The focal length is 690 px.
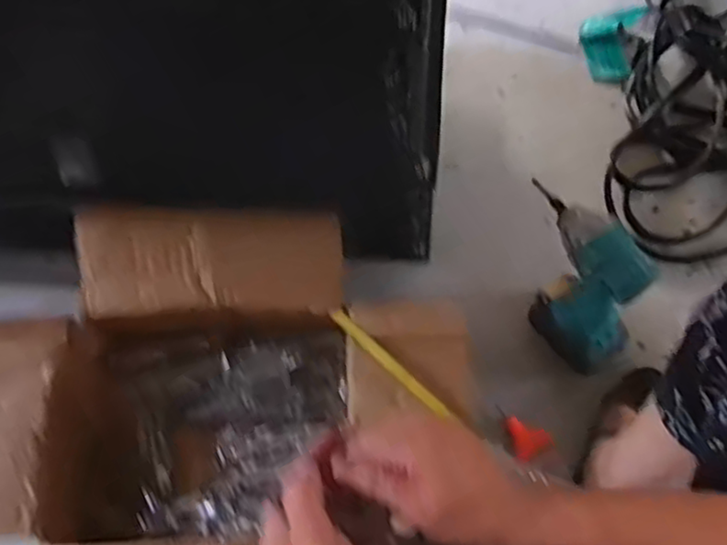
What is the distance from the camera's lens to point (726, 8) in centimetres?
120.1

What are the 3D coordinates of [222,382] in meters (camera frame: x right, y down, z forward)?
(-0.187, 0.146, 0.917)

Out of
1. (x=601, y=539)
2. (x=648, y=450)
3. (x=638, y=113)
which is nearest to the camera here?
(x=601, y=539)

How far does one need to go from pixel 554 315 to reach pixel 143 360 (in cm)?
55.3

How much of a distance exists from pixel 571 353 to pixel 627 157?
387mm

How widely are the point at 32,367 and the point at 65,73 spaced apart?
0.36m

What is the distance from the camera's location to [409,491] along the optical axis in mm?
418

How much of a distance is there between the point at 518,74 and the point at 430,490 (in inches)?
37.89

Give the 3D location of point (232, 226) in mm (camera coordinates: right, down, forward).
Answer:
(-165, -59, 872)

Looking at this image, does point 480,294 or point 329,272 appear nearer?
point 329,272

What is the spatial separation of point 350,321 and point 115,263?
313 mm

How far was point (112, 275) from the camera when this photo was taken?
890 mm

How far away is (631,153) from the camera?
1113 millimetres

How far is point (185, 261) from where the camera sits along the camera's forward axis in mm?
881

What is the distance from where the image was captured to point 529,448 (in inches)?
35.06

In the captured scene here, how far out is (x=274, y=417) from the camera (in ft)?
3.00

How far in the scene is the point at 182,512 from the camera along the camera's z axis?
0.88 meters

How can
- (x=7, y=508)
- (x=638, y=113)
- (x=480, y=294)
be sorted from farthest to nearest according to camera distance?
1. (x=638, y=113)
2. (x=480, y=294)
3. (x=7, y=508)

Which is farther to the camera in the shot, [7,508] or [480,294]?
[480,294]

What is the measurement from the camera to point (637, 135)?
1103mm

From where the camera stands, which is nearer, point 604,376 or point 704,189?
point 604,376

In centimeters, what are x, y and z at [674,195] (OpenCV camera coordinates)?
(48.4, -11.9, 105.8)

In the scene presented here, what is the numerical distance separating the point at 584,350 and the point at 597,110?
18.74 inches
